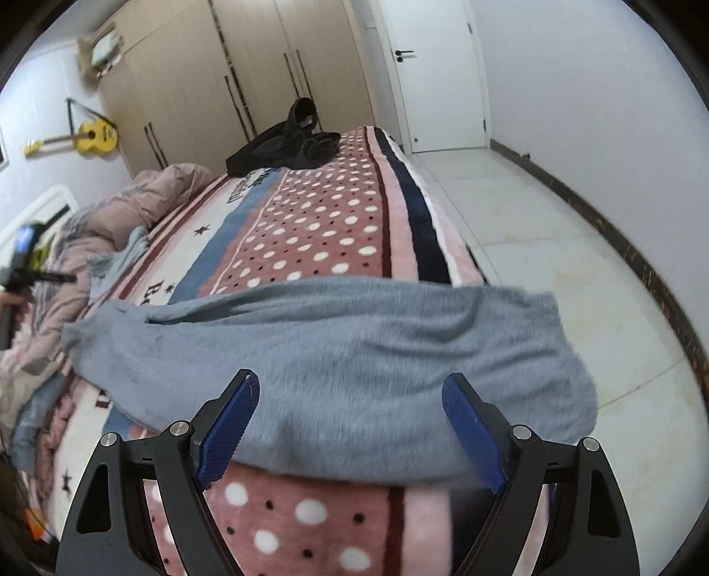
Locate the pink patterned blanket with one point. -> <319, 231>
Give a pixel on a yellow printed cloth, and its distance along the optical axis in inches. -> no yellow printed cloth in view
Locate a pink duvet with one point. -> <133, 200>
